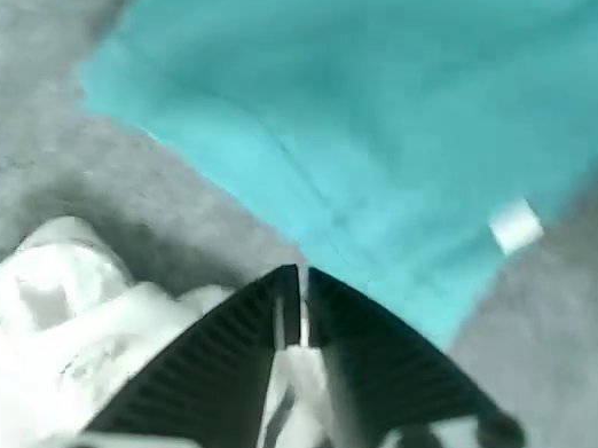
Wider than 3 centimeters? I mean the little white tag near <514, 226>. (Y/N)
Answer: N
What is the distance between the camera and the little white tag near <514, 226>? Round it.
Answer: Maybe 18 centimeters.
